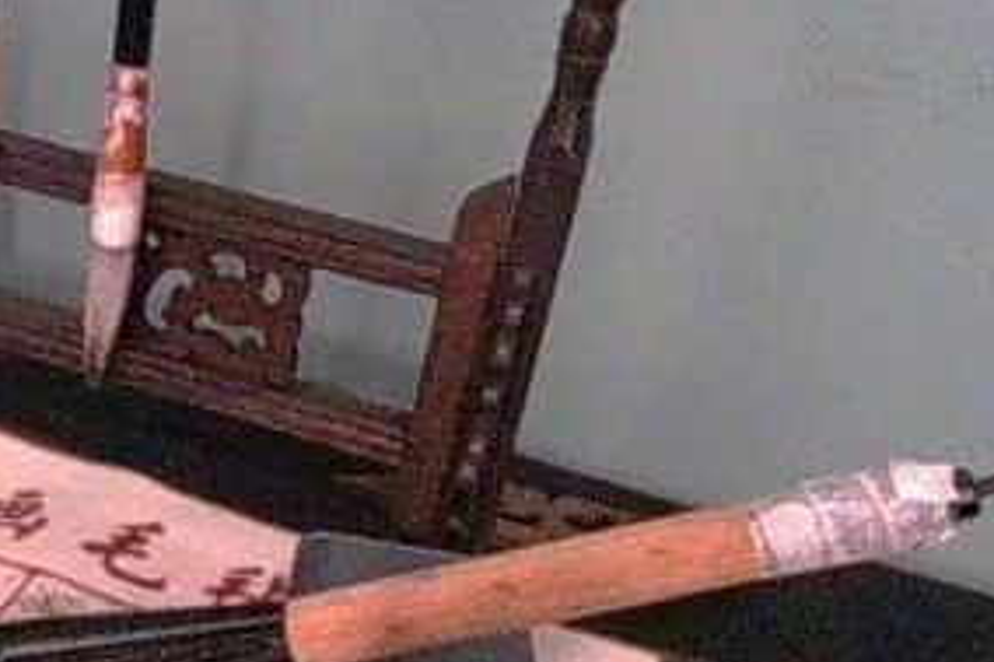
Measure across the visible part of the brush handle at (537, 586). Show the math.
True size ≈ 11.8 cm
Edges: (287, 641), (971, 492)
Size in pixels = √((971 - 287)² + (641 - 492)²) = 700 px
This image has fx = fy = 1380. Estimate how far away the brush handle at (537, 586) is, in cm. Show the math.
Distance from the camera = focal length · true size / size in pixels = 1380 · 11.8 / 700 = 23.3 cm
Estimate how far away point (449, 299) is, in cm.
32.4
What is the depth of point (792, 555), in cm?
22.5
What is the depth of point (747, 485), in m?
0.447
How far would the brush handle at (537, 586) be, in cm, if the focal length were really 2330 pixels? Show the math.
Distance from the camera = focal length · true size / size in pixels = 2330 · 11.8 / 700 = 39.3 cm
